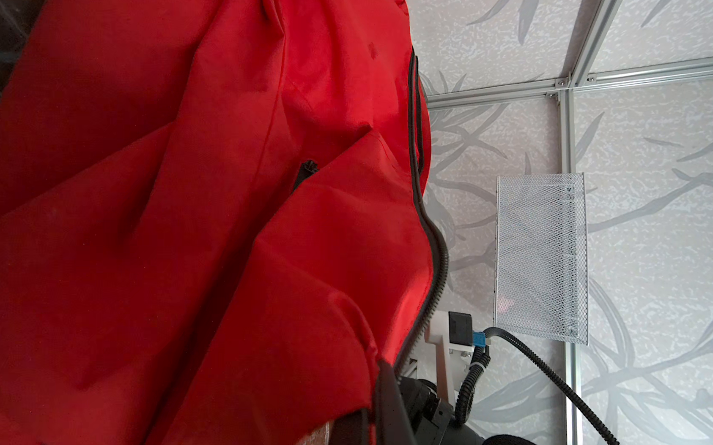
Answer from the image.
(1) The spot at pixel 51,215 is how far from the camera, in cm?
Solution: 11.2 cm
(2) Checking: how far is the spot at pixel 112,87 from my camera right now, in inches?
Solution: 5.4 in
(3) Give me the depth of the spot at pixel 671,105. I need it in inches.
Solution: 25.1 in
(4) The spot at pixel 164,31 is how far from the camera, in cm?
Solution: 15.0 cm
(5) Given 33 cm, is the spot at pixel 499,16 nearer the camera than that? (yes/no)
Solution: no
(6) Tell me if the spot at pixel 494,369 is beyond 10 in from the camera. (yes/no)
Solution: yes
